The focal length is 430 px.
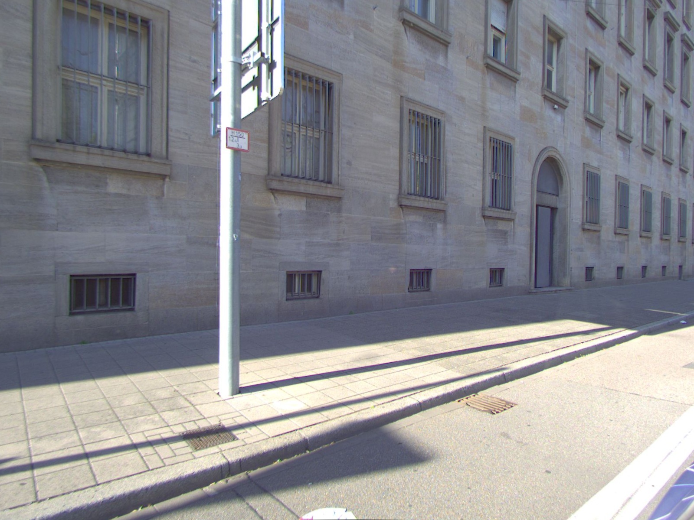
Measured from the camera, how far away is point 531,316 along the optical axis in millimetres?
9210

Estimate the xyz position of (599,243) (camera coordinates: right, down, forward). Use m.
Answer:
(10.47, -0.63, 16.83)

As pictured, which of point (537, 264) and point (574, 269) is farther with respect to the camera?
point (574, 269)

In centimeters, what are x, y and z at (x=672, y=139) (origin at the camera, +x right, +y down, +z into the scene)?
(1844, -639, 2297)

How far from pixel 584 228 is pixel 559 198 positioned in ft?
6.25

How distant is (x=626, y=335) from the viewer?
25.7 ft

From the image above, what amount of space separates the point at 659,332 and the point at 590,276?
8.92 meters

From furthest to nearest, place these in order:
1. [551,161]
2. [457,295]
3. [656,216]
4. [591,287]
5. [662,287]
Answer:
1. [656,216]
2. [662,287]
3. [591,287]
4. [551,161]
5. [457,295]

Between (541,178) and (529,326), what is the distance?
26.9 feet

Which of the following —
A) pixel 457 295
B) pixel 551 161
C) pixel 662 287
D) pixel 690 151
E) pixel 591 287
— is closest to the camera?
pixel 457 295

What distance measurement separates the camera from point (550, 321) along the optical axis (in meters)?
8.65

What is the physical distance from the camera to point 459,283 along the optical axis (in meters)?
11.3

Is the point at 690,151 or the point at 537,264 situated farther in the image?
the point at 690,151

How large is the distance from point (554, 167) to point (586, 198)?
7.34 feet

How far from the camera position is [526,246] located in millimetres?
13287

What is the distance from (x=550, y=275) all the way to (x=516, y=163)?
437cm

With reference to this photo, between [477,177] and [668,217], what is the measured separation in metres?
17.5

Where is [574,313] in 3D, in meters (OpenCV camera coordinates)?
(5.47, 1.18, 9.79)

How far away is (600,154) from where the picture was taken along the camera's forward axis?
54.8 ft

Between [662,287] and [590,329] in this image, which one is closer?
[590,329]

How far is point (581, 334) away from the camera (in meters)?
7.56

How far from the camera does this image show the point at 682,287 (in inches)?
687

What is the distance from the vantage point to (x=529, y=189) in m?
13.3
